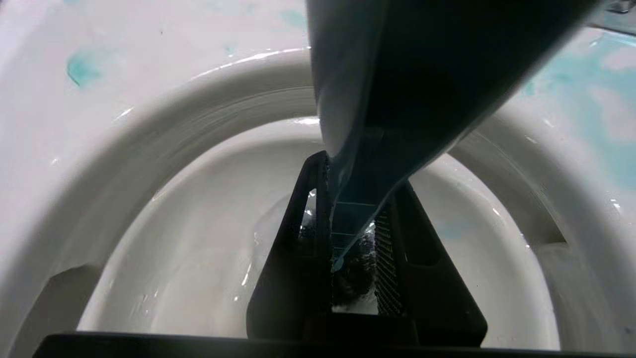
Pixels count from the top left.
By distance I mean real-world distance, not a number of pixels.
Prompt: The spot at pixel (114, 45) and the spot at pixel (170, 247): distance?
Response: about 128 mm

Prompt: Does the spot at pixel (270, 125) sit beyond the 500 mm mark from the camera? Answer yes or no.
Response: no

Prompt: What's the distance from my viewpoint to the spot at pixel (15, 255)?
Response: about 130 mm

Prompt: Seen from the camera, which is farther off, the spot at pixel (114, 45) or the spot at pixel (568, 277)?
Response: the spot at pixel (568, 277)

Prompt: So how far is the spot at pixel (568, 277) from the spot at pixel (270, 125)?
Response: about 190 mm

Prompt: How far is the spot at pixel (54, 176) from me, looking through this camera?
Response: about 129 mm

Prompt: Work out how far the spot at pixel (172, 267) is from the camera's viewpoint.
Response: about 215 mm

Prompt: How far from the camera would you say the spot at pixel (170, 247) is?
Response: about 209 mm

